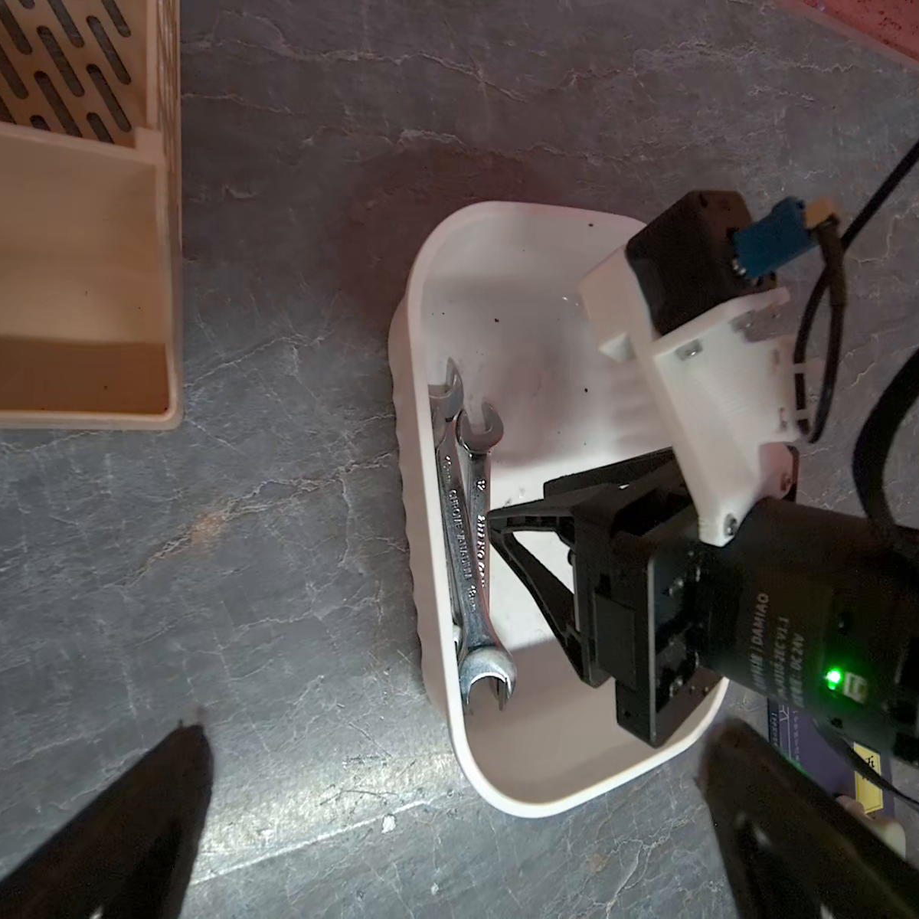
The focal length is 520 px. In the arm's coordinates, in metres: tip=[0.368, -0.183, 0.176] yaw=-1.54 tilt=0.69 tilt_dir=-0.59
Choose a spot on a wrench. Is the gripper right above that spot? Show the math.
Wrench: pixel (482, 655)
Where the gripper would land: (306, 596)
Gap right in the picture ≈ 0.085 m
Gap up in the picture ≈ -0.032 m
Picture right, in the arm's axes = (cos(yaw), sin(yaw)) = (cos(-1.54), sin(-1.54)) = (0.031, -1.000)
Picture up, in the arm's axes = (-sin(yaw), cos(yaw)) = (1.000, 0.031)
Move = gap right * picture right + gap up * picture up = 0.085 * (0.031, -1.000) + (-0.032) * (1.000, 0.031) = (-0.029, -0.086) m
New position = tip + move = (0.368, -0.183) + (-0.029, -0.086) = (0.339, -0.269) m
Distance to move = sqrt((-0.029)^2 + (-0.086)^2) = 0.091 m
Lined up (within 0.02 m)? 0.091 >= 0.02, so no
